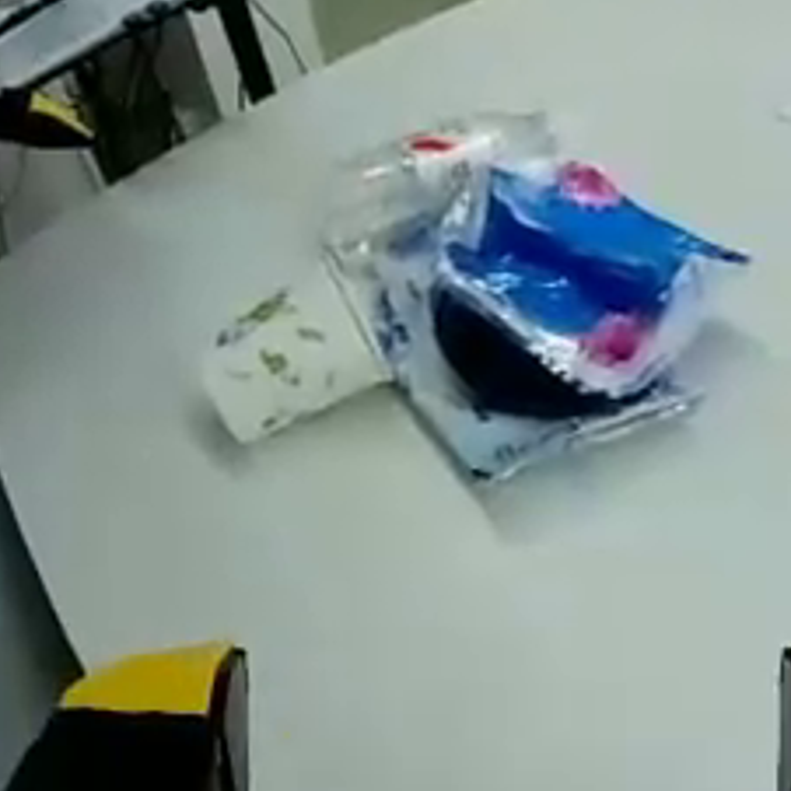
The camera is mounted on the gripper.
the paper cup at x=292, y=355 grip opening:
5.5 cm.
